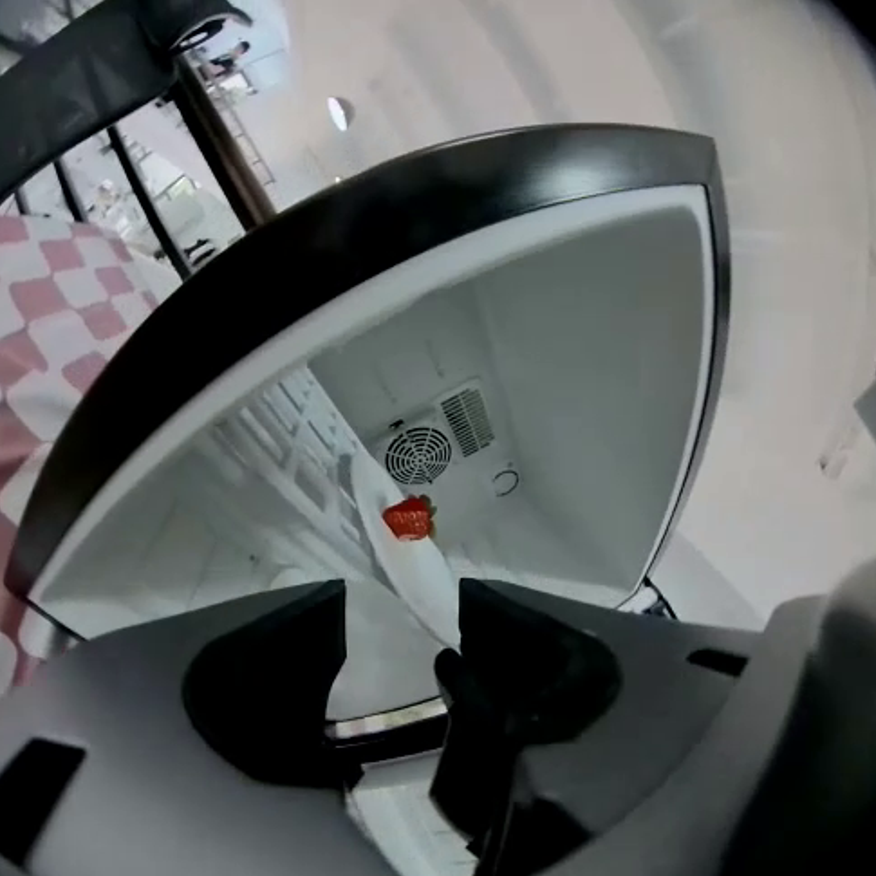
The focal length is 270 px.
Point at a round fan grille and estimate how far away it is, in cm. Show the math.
Position in the image: (418, 456)
Opposite edges: (385, 456), (450, 456)
Size in pixels = 450 − 385 = 65 px
Actual size ≈ 7.7 cm
Distance from the camera = focal length × actual size ÷ size in pixels = 270 × 7.7 ÷ 65 = 32.0 cm
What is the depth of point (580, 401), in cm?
19.0
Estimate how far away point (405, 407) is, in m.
0.28
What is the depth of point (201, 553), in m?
0.24
